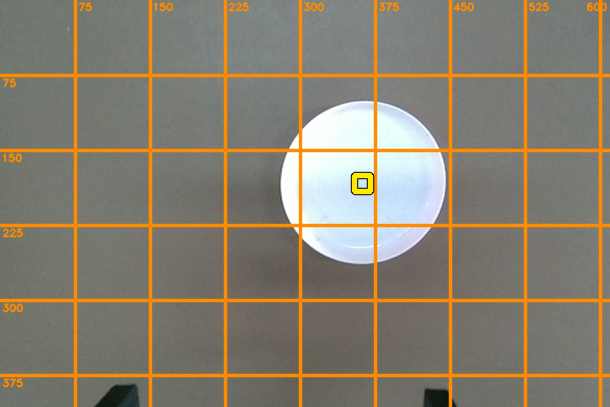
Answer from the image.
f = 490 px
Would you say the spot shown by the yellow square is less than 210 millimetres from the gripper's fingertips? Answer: nope
